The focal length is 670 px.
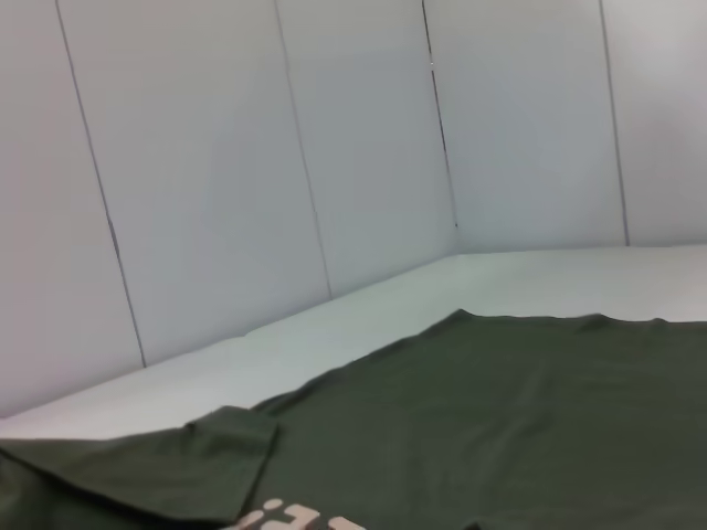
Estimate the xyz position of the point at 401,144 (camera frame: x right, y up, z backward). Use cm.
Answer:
(8.5, 25.5, -138.0)

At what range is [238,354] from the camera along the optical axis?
37.91 inches

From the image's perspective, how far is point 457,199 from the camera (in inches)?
57.52

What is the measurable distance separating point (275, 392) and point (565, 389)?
1.050ft

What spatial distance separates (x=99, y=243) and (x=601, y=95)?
2.799ft

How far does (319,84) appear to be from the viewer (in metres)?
1.239

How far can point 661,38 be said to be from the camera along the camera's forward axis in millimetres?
1067

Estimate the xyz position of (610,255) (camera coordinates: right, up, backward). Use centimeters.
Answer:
(42.8, 2.1, -115.2)

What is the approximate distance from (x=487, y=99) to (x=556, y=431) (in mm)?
943

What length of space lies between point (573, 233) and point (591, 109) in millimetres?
228

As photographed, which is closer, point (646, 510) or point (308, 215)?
point (646, 510)

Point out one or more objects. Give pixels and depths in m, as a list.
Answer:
- shirt (497, 419): 0.569 m
- folded sleeve (166, 469): 0.578 m

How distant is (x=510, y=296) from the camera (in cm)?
100.6

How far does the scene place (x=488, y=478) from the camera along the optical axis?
470mm

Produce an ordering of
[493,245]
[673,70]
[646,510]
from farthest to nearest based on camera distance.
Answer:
1. [493,245]
2. [673,70]
3. [646,510]

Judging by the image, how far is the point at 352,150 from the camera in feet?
4.246

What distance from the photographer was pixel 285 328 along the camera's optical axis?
1.081 meters

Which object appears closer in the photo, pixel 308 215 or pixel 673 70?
pixel 673 70
